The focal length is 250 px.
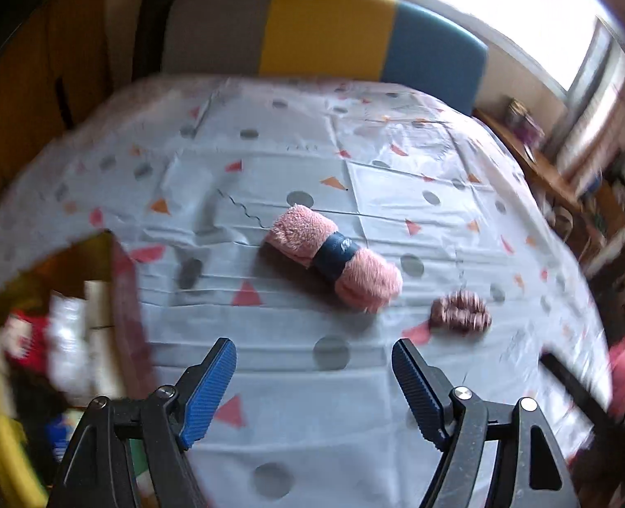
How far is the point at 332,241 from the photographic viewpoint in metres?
0.21

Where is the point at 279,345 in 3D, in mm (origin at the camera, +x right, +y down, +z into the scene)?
(-27, 72, 191)

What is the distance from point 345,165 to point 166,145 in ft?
0.90

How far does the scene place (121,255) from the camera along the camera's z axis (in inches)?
6.50

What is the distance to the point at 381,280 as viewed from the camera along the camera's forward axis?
8.02 inches

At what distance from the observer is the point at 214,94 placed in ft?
1.36

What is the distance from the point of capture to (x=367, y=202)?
309mm

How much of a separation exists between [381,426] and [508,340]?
206 millimetres

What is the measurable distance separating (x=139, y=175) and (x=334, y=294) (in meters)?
0.30

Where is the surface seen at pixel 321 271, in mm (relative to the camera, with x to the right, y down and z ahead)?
(8, 15, 219)

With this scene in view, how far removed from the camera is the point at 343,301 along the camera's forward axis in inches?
8.82

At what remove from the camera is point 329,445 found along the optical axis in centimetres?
15.0

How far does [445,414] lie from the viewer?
5.9cm

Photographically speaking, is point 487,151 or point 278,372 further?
point 487,151

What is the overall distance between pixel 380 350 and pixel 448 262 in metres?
0.15

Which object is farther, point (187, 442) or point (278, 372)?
point (278, 372)

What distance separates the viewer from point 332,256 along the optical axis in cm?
20.9

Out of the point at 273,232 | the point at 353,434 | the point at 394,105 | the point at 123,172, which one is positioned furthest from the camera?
the point at 394,105

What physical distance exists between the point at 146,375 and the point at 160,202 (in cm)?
19.5

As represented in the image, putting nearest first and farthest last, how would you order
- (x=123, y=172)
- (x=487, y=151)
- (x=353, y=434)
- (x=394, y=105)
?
(x=353, y=434) → (x=123, y=172) → (x=487, y=151) → (x=394, y=105)

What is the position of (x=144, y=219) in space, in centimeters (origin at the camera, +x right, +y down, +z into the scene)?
(-18.6, -4.2, 23.4)

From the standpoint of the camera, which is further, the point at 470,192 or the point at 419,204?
the point at 470,192

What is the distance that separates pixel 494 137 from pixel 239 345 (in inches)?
37.98
